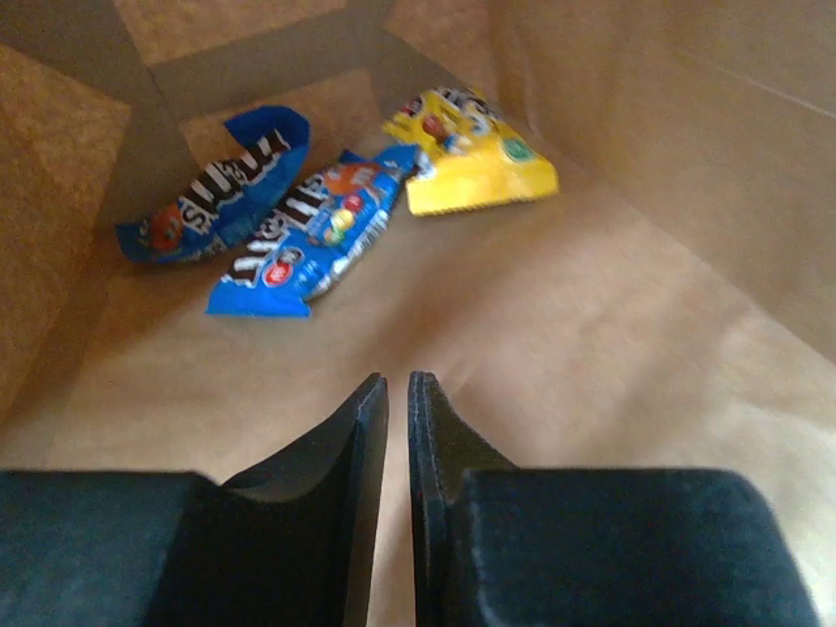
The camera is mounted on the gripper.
Question: Suppose a grasp at the current spot misses the crinkly blue snack packet at (237,192). Seen from the camera, which side of the crinkly blue snack packet at (237,192) did the empty grasp land on, right or left?
Answer: right

Question: Which of left or right would make the claim 'the crinkly blue snack packet at (237,192) isn't on the gripper's ___' the truth, judging by the camera view?
Answer: right

